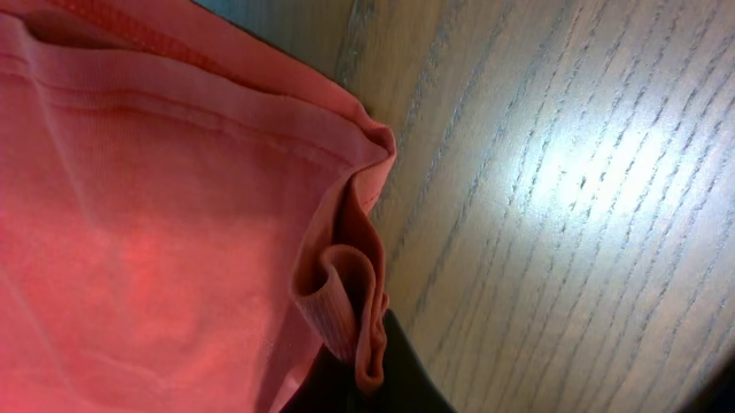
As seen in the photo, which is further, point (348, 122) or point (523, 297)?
point (523, 297)

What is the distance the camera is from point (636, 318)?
13.5cm

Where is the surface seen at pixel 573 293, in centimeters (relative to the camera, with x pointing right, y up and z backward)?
(7.5, -3.2, -13.3)

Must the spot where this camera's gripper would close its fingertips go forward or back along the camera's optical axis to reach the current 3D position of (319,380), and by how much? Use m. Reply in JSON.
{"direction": "back", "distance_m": 0.034}

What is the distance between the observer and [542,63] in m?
0.101

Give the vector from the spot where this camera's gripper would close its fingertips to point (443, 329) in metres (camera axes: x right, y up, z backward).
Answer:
(0.032, -0.015, -0.053)

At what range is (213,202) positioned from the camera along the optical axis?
12.9 cm

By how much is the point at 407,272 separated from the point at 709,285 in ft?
0.335

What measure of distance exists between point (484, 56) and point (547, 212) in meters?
0.054

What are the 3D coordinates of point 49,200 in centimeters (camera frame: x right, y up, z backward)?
(-11.3, 0.2, -13.2)

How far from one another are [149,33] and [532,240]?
135 mm

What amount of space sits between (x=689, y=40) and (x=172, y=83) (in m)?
0.141

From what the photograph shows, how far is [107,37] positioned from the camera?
4.24 inches

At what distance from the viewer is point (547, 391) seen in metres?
0.157

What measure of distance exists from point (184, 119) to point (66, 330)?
0.122 m

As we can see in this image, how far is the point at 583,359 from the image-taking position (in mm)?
147

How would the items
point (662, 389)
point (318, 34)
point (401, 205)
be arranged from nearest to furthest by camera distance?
point (318, 34) → point (401, 205) → point (662, 389)

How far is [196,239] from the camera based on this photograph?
136mm

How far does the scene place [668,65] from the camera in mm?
98

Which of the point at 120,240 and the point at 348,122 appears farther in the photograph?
the point at 120,240

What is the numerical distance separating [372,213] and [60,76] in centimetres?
10.3

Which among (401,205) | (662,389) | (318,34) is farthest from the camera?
(662,389)

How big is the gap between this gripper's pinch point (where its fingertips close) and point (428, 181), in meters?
0.053

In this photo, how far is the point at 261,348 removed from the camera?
15.9 centimetres

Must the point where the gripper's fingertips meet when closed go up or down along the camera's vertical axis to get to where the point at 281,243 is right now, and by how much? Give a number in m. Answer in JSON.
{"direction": "up", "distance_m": 0.021}

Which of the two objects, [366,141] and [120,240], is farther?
[120,240]

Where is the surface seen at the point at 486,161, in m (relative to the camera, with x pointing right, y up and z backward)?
(0.038, 0.013, -0.115)
